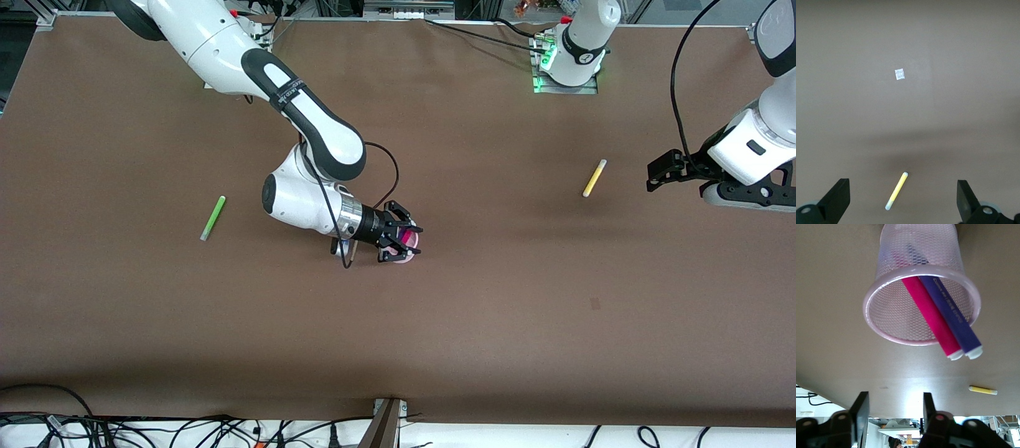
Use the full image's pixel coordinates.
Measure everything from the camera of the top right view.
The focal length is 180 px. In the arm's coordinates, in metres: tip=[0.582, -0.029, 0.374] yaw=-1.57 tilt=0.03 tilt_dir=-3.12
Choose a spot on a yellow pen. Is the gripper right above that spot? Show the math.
Yellow pen: at (896, 190)
Where the gripper would land: (911, 120)
Gap right in the picture ~ -0.053 m
Gap up in the picture ~ -0.218 m
Picture right, in the arm's axes = (cos(yaw), sin(yaw)) = (cos(-1.57), sin(-1.57)) = (0.001, -1.000)
Picture up, in the arm's axes = (-sin(yaw), cos(yaw)) = (1.000, 0.001)
Move = gap right * picture right + gap up * picture up = -0.053 * (0.001, -1.000) + (-0.218) * (1.000, 0.001) = (-0.218, 0.053) m
Goal = tip + move = (0.582, -0.029) + (-0.218, 0.053) = (0.364, 0.024) m
Distance to move = sqrt((-0.218)**2 + 0.053**2) = 0.224 m
Lined up (within 0.02 m)? 0.224 >= 0.02, so no
